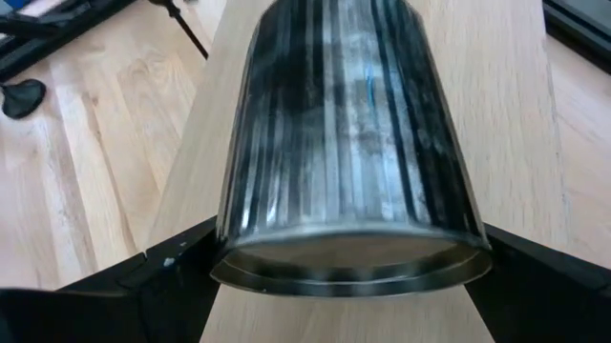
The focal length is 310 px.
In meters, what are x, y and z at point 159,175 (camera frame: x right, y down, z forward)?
(-0.174, 0.002, 0.363)

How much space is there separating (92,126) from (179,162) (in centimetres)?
33.0

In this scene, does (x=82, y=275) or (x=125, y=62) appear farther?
(x=125, y=62)

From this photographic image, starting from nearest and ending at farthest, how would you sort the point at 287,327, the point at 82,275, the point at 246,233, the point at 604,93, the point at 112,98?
1. the point at 246,233
2. the point at 287,327
3. the point at 604,93
4. the point at 82,275
5. the point at 112,98

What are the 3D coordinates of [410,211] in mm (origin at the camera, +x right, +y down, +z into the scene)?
(22, 8, 66)

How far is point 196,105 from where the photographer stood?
0.641 ft

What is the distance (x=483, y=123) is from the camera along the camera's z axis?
150mm

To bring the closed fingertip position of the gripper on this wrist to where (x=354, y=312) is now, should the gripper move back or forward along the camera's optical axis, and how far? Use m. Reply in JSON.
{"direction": "forward", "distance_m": 0.023}

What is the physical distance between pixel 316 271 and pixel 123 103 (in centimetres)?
43.0

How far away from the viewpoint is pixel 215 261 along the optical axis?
0.257ft

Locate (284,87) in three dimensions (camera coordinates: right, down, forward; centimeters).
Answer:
(-0.6, -2.4, 8.6)

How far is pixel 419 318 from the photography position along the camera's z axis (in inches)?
4.96

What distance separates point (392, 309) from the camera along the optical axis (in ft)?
0.42

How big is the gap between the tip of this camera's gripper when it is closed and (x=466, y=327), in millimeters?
69

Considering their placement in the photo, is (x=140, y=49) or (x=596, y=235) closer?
(x=596, y=235)

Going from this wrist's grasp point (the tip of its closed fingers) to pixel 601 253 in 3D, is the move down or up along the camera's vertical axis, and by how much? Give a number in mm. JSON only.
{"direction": "down", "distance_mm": 44}

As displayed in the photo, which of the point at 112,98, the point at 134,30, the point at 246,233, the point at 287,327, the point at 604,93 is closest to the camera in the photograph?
the point at 246,233

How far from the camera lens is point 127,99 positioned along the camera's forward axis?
0.42 m

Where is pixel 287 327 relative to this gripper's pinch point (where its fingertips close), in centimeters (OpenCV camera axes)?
(-1.9, 4.9, 2.6)

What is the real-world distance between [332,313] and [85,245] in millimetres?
345

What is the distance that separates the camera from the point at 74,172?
0.40 meters

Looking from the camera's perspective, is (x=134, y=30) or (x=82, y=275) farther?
(x=134, y=30)

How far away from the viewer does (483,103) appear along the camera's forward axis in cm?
15.3

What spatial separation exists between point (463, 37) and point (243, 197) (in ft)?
0.53

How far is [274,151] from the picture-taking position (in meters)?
0.08

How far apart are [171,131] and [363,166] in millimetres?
367
